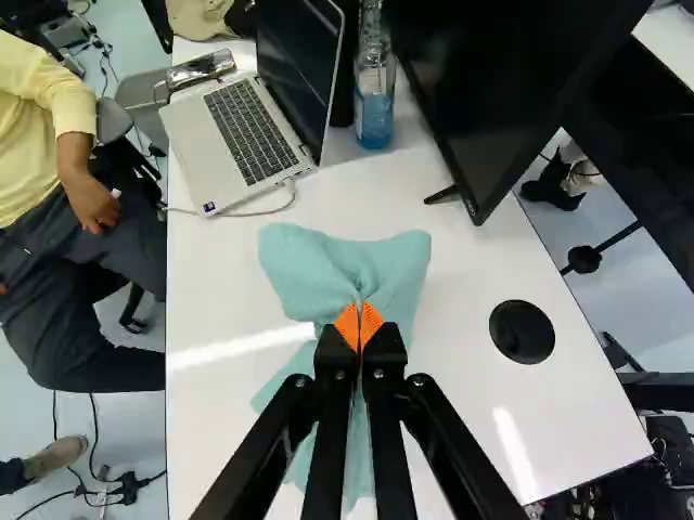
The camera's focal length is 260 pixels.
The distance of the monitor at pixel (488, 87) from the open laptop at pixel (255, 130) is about 41.8 cm.
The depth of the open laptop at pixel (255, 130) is 50.8 cm.
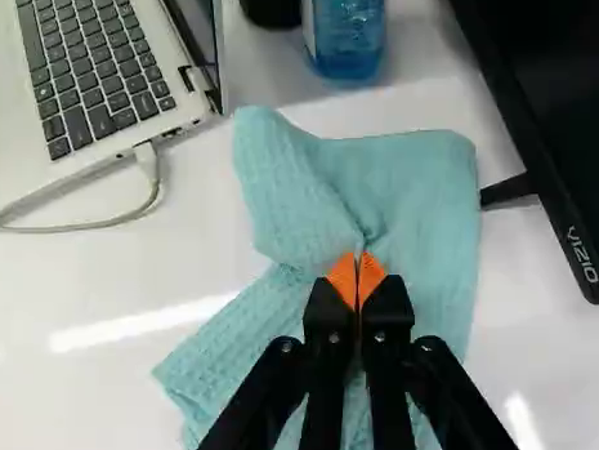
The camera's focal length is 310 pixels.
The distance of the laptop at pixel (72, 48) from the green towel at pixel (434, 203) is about 34.8 cm.
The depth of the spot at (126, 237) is 25.3 cm.
